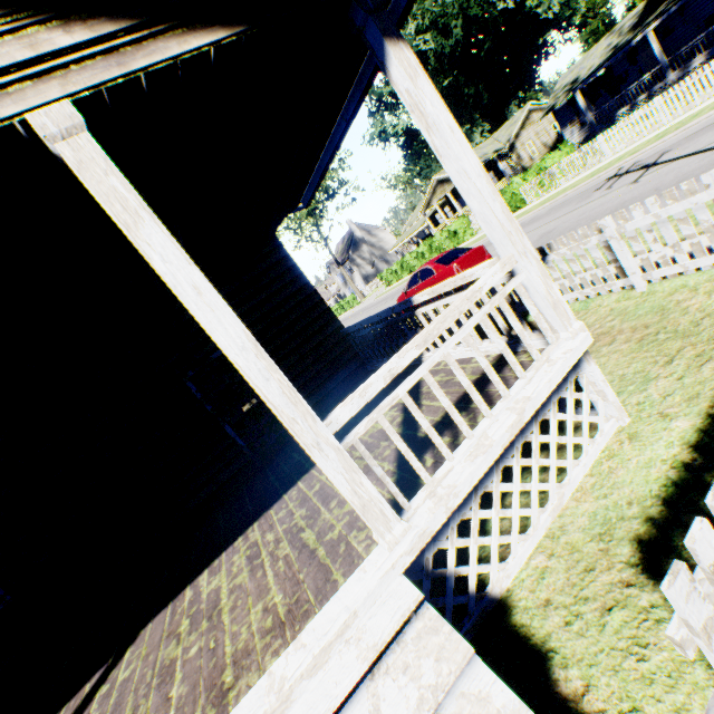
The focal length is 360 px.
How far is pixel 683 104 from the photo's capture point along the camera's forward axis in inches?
584

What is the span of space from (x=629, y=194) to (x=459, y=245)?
18915 millimetres

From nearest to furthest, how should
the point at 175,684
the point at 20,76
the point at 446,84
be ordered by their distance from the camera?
the point at 20,76
the point at 175,684
the point at 446,84

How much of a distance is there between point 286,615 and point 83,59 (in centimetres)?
395

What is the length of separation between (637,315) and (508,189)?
2108cm

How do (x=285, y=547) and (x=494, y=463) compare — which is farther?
(x=285, y=547)

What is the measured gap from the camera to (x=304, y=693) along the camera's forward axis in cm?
211

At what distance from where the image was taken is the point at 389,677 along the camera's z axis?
6.81 feet

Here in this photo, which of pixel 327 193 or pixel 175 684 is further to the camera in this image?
pixel 327 193

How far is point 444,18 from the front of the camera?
52750 millimetres

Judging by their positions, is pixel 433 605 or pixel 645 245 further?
pixel 645 245

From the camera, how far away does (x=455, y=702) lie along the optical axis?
1.95 m

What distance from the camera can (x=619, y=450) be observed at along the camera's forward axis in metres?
3.36

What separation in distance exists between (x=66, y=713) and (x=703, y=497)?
6201 mm

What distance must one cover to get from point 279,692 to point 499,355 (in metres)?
3.68

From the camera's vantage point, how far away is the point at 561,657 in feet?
7.62

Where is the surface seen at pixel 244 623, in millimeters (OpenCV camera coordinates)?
(-953, 2262, 3035)

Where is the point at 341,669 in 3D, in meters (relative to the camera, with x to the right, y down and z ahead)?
(-0.09, 1.82, 2.08)

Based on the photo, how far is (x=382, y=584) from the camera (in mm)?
2363

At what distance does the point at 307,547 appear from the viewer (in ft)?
11.2

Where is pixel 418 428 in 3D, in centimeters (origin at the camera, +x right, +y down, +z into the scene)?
(70, 81, 401)

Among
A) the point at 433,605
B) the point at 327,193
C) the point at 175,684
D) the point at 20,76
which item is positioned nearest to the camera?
the point at 20,76

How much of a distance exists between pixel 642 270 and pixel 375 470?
5.97 meters
